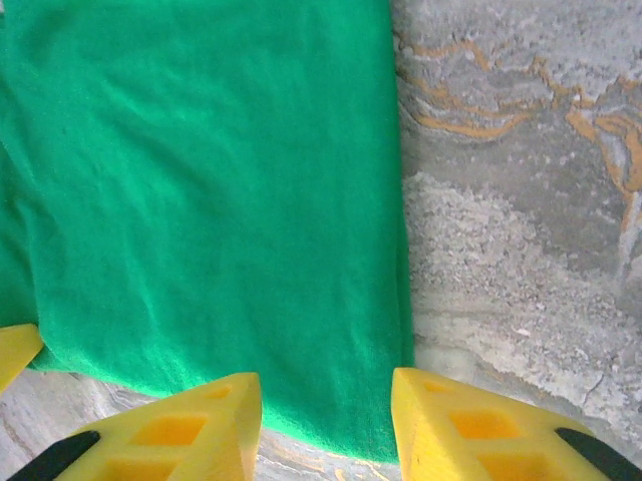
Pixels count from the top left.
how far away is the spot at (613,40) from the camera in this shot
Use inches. 4.0 inches
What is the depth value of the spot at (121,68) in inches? 6.9 inches
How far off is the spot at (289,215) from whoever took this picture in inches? 5.7 inches
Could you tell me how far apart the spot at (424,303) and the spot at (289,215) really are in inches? 2.3 inches
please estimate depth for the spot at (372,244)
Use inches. 5.2 inches
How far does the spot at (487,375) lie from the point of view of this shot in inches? 4.8 inches
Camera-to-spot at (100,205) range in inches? 7.6 inches
